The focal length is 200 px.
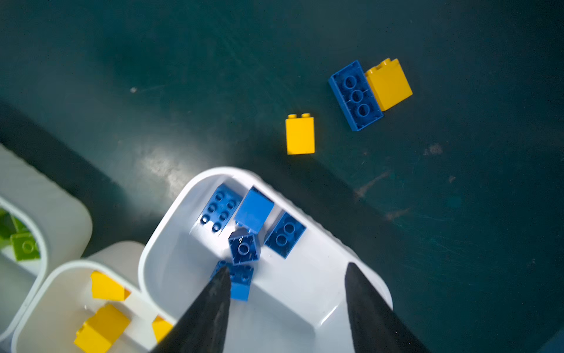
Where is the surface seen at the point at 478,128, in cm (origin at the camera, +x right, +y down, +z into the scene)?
(23.6, -4.1, 23.9)

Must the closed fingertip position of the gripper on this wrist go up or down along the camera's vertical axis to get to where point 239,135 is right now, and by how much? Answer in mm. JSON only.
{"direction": "up", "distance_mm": 85}

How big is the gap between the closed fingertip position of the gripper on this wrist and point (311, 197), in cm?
16.2

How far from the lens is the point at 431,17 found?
8.80 inches

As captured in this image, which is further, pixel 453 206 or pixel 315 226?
pixel 453 206

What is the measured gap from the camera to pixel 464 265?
262mm

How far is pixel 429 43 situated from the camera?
0.23 meters

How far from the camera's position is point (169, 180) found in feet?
0.82

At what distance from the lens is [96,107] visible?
0.24 m

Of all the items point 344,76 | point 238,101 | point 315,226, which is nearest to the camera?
point 315,226

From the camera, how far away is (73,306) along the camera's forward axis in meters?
0.26

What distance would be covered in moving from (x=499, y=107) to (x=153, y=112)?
0.42 m

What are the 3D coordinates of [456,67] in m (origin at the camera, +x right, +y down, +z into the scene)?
(0.202, -0.106, 0.230)

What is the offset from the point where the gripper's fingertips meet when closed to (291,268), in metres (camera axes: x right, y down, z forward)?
(0.011, 0.078, 0.167)

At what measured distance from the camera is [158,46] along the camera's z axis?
0.23 meters

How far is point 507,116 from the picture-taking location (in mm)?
236

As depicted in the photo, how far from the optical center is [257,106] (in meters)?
0.24

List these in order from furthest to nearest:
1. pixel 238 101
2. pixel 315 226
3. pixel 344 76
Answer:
1. pixel 238 101
2. pixel 344 76
3. pixel 315 226

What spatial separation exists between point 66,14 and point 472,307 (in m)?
0.62

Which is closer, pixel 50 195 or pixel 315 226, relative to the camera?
pixel 315 226

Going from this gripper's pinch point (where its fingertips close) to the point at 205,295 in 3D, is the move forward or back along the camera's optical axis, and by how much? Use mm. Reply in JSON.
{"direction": "back", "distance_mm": 21}

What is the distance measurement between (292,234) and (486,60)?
0.965ft

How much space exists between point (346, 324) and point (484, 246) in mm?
204

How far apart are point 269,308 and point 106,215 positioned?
24.3 centimetres

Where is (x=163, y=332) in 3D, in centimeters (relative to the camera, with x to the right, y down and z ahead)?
(-14.5, 18.9, 23.8)

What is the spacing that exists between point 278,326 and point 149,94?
31.6cm
